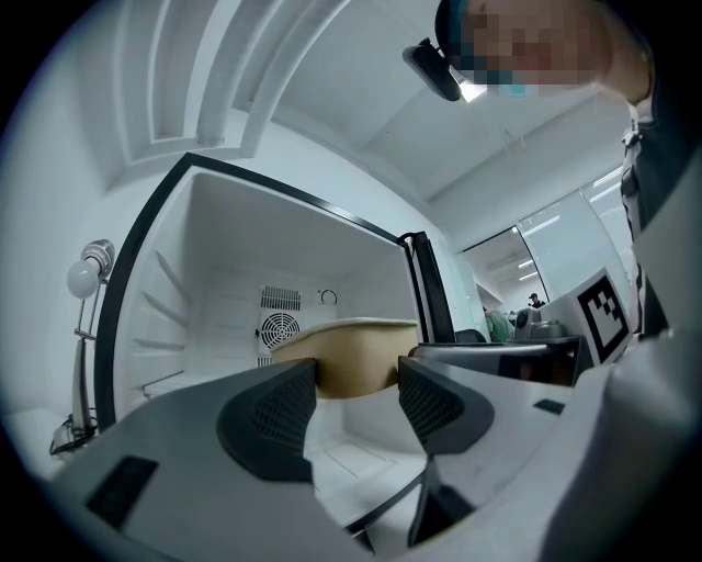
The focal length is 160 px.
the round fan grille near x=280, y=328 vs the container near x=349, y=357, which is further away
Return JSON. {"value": "round fan grille"}
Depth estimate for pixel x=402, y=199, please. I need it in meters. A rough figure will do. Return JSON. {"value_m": 1.61}
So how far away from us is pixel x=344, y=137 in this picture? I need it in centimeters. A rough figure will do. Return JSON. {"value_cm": 153}
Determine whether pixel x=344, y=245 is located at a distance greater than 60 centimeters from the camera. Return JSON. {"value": false}
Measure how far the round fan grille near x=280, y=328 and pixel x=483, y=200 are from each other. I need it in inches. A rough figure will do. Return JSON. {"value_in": 118}
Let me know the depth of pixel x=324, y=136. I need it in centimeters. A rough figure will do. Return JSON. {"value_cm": 119}
